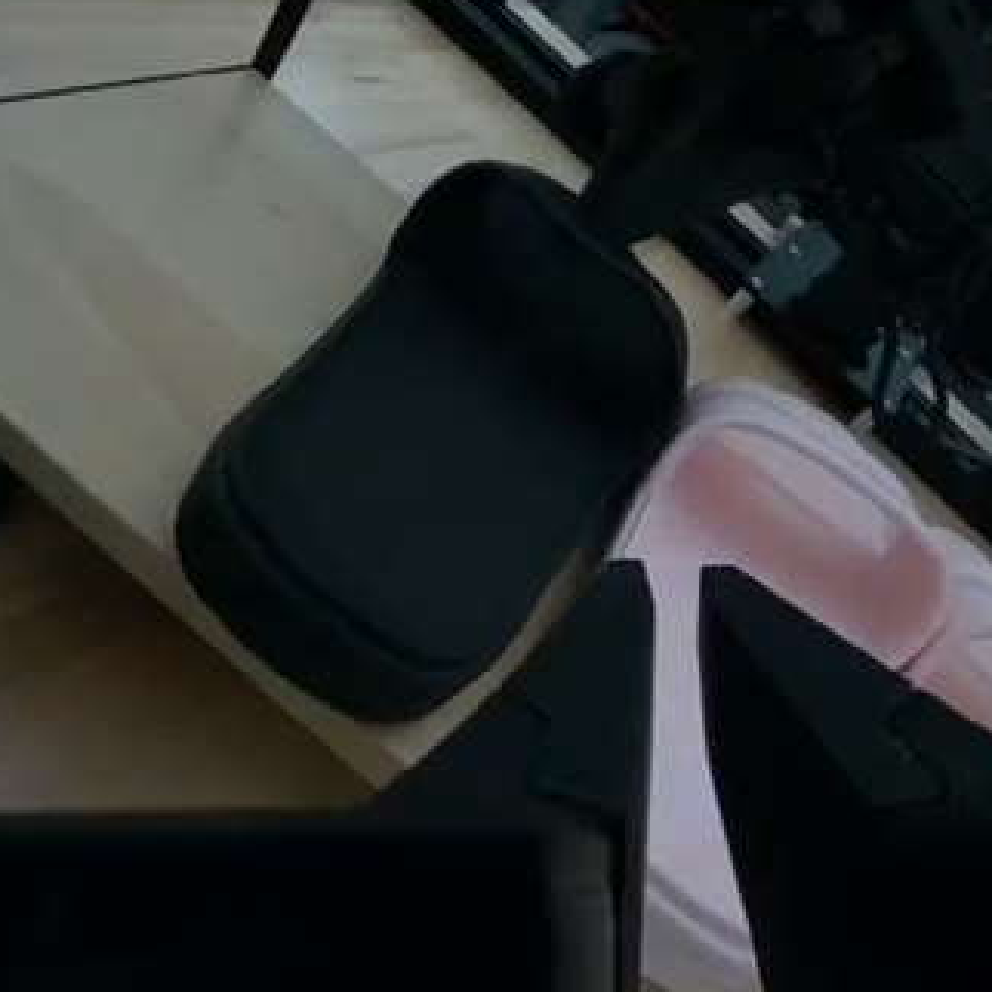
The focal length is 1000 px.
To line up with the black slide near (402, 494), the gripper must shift left.
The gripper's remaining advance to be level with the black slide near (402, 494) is 11.3 centimetres.
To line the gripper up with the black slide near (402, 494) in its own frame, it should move 5.2 centimetres to the left and 3.2 centimetres down.
